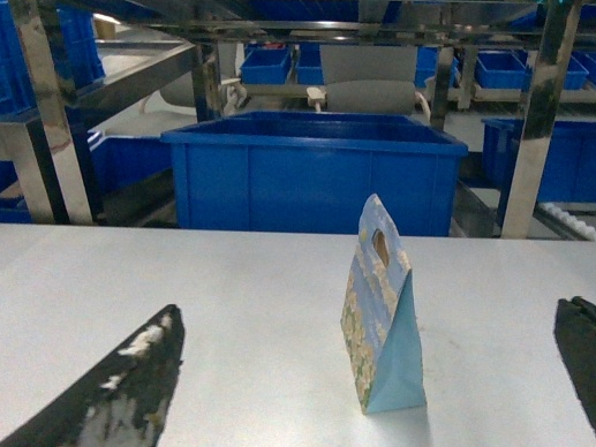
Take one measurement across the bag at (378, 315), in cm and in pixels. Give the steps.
Actual size: about 18.2 cm
Edges: (364, 205), (390, 409)
Apparent size = sqrt((390 - 364)^2 + (409 - 205)^2) = 206 px
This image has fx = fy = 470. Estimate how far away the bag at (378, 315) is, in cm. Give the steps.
Distance from the camera = focal length * actual size / apparent size = 470 * 18.2 / 206 = 41.5 cm
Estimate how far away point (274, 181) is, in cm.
72.8
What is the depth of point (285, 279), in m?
0.587
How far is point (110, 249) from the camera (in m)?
0.643
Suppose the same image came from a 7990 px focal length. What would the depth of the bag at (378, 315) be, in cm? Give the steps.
Distance from the camera = focal length * actual size / apparent size = 7990 * 18.2 / 206 = 705.9 cm
